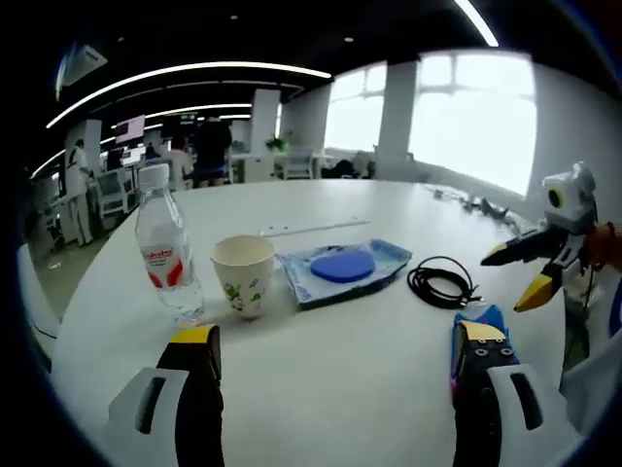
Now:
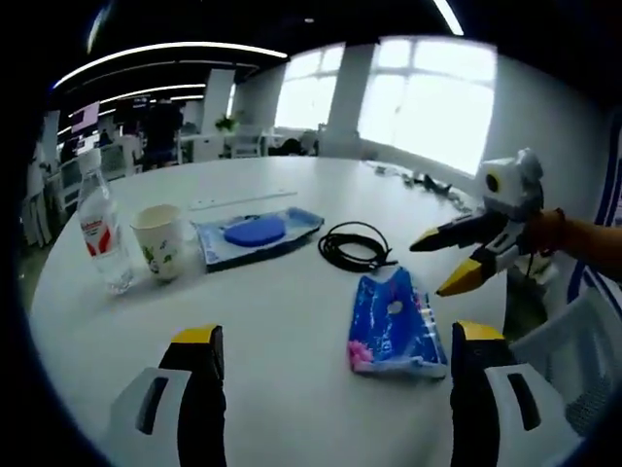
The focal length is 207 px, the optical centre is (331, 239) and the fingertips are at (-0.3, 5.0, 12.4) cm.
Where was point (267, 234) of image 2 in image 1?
[358, 270]
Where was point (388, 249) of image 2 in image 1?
[473, 286]
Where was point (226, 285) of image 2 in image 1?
[321, 326]
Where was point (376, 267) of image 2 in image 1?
[466, 303]
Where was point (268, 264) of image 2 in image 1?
[361, 301]
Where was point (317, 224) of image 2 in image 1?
[405, 258]
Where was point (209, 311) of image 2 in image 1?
[303, 355]
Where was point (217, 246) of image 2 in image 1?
[305, 281]
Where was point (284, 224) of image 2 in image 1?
[371, 258]
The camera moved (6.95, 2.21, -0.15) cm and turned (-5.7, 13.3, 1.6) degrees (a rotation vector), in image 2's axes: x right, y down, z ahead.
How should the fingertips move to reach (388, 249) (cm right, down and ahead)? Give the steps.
In image 1: (473, 286)
Lens distortion: too large to triangulate
Estimated depth ~ 34.6 cm
Right of the camera ~ 9.7 cm
Down from the camera ~ 1.8 cm
From the fingertips = (right, down, depth) - fingertips = (9.7, 1.8, 34.6) - (-0.3, 5.0, 12.4) = (10.0, -3.2, 22.2) cm
Would closing now pinch that exact spot? no
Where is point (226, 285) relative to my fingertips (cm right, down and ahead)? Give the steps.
In image 1: (321, 326)
Lens distortion: too large to triangulate
Estimated depth ~ 22.4 cm
Right of the camera ~ -12.8 cm
Down from the camera ~ 5.6 cm
From the fingertips = (right, down, depth) - fingertips = (-12.8, 5.6, 22.4) - (-0.3, 5.0, 12.4) = (-12.5, 0.6, 10.0) cm
Would closing now pinch that exact spot? no
